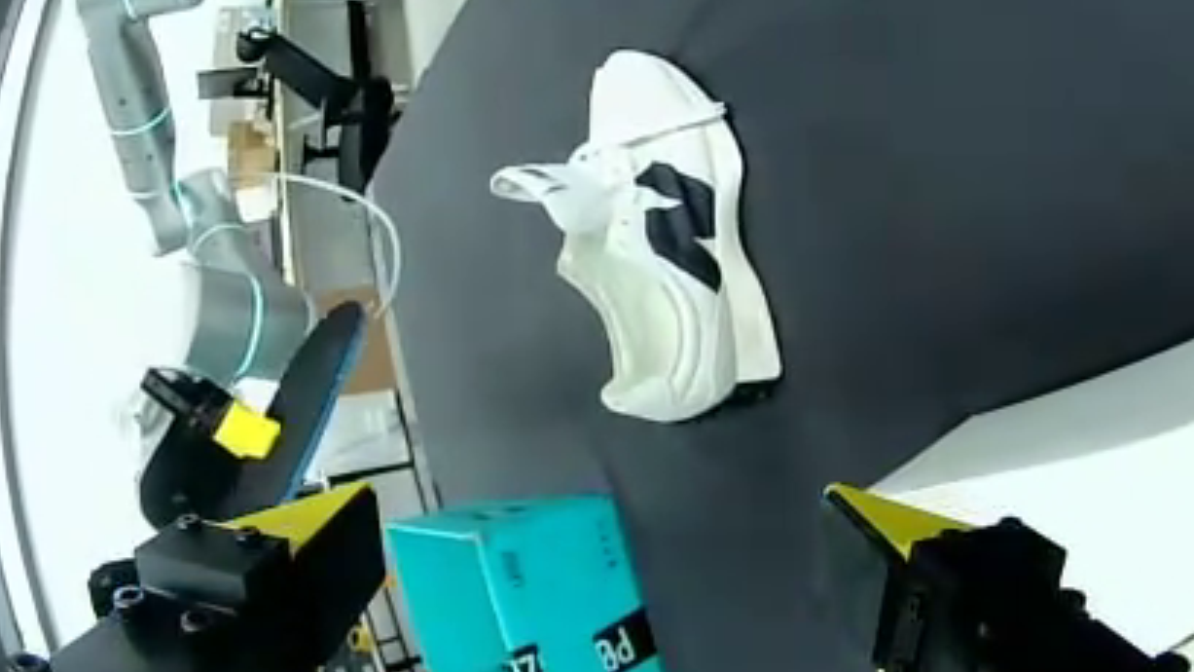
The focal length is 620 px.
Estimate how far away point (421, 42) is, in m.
3.082
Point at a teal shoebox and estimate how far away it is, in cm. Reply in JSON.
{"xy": [521, 591], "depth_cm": 51.7}
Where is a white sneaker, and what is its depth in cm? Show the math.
Position in the image: (643, 203)
Endpoints: (567, 282), (740, 192)
Apparent size = √((740 − 567)² + (282 − 192)²) = 195 px
True size ≈ 14.2 cm
Depth = focal length × true size ÷ apparent size = 620 × 14.2 ÷ 195 = 45.1 cm
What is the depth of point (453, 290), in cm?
90.6
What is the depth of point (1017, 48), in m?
0.269
